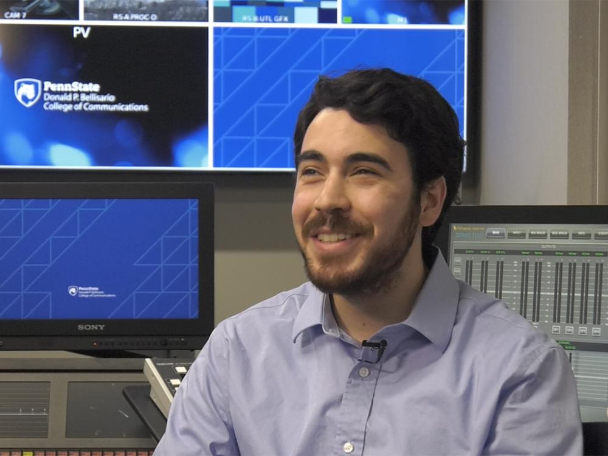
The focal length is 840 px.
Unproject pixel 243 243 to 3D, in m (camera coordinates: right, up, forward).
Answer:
(-0.19, -0.05, 2.62)

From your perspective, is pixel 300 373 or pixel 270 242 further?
pixel 270 242

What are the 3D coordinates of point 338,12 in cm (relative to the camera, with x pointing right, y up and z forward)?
(11, 65, 255)

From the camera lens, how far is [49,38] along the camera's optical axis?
8.30 feet

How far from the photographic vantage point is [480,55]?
2609 mm

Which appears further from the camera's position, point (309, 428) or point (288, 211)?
point (288, 211)

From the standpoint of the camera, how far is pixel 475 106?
2.61 meters

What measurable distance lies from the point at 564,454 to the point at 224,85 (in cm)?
177

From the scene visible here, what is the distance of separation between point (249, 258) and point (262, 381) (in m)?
1.43

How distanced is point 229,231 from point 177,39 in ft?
2.00

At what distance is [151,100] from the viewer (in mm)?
2547

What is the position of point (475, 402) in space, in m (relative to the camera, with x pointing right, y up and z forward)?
(0.23, -0.23, 1.10)

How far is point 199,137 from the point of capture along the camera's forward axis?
2.55 meters

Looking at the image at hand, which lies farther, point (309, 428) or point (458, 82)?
point (458, 82)

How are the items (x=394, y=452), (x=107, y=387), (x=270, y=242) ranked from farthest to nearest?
(x=270, y=242)
(x=107, y=387)
(x=394, y=452)

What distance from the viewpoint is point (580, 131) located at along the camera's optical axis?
1.73 metres

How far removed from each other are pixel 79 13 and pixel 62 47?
0.11 meters

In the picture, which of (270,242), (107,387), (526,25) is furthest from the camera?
(270,242)

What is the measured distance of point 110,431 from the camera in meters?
1.49

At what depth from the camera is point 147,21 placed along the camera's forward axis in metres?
2.54

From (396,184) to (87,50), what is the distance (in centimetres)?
162

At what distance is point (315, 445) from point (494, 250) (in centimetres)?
57

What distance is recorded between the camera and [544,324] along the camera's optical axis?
148cm
